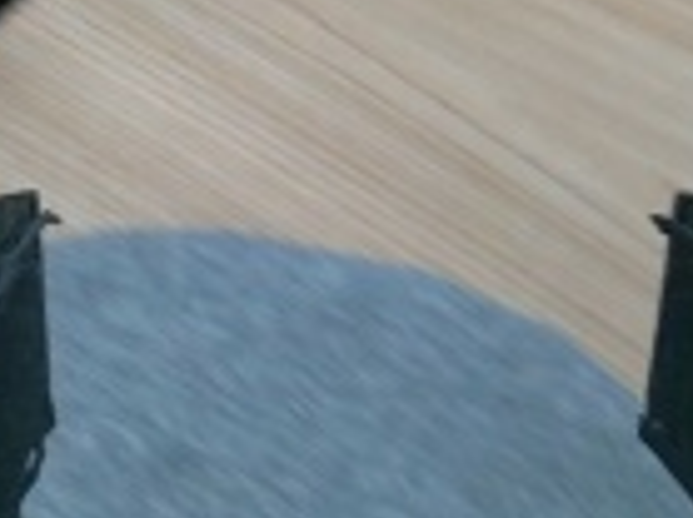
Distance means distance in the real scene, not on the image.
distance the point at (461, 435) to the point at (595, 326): 38 mm
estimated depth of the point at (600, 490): 196 mm
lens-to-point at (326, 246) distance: 214 mm
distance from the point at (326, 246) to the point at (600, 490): 67 mm
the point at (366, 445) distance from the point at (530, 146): 78 mm
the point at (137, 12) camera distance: 234 mm
